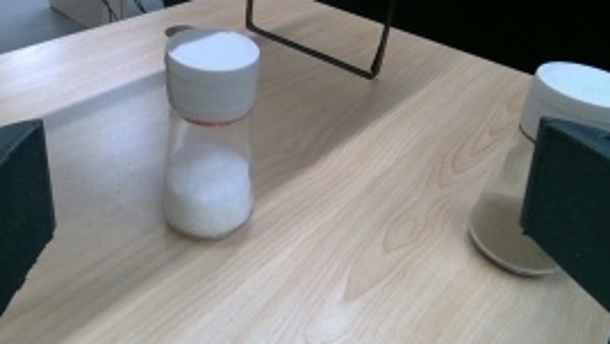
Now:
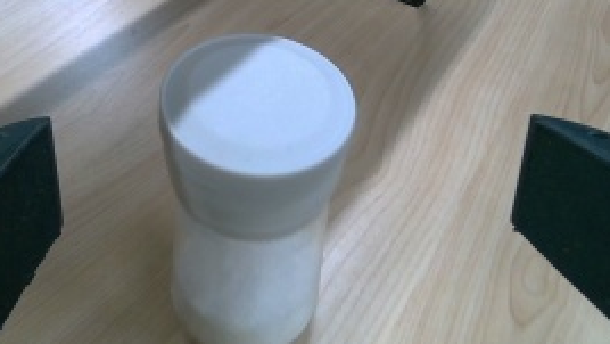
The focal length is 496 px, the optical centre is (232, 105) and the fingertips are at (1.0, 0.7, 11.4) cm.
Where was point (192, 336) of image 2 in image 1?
[169, 221]
